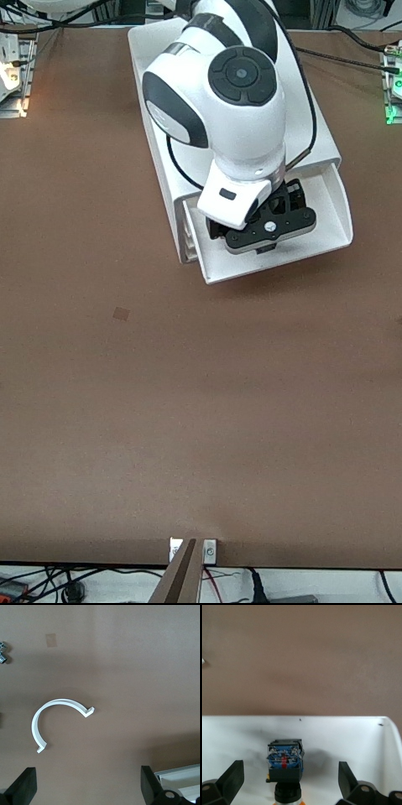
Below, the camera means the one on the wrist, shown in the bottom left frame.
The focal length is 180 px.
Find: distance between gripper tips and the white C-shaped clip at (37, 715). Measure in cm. 33.1 cm
